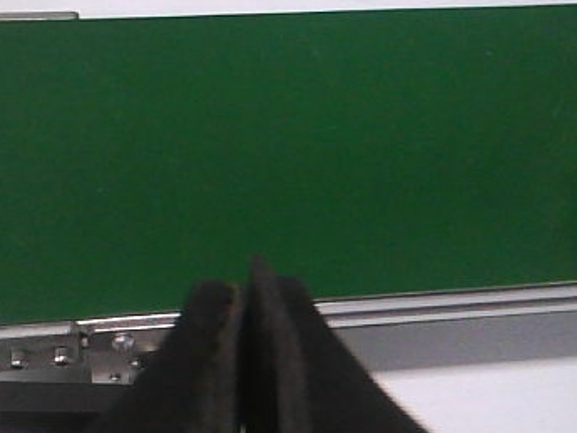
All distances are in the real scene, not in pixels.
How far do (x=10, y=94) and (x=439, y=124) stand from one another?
0.598 ft

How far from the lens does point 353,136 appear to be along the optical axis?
34.6 centimetres

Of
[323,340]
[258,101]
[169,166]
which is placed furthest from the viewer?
[258,101]

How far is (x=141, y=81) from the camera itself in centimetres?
34.9

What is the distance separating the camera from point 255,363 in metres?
0.114

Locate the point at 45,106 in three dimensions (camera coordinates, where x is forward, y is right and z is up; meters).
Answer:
(0.336, -0.101, 0.046)

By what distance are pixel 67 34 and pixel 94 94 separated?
3.8 centimetres

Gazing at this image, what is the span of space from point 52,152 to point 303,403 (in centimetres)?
26.2

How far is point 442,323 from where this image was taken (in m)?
0.324

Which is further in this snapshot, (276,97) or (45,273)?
(276,97)

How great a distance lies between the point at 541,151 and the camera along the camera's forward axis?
0.352 m

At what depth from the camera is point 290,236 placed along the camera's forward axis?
0.316m

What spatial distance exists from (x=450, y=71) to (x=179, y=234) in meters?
0.149

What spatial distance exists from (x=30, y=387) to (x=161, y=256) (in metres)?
0.063

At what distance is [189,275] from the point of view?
11.88 inches

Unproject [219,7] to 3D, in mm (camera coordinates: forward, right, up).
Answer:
(474, -40, 123)

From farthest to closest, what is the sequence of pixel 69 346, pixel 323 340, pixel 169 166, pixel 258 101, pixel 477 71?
pixel 477 71 → pixel 258 101 → pixel 169 166 → pixel 69 346 → pixel 323 340

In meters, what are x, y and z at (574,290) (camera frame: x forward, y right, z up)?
(0.321, 0.107, -0.027)

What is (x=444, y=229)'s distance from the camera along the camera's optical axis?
1.068ft

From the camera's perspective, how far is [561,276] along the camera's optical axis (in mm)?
320

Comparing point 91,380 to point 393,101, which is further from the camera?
point 393,101

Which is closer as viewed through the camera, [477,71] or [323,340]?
[323,340]

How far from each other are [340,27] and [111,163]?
128mm
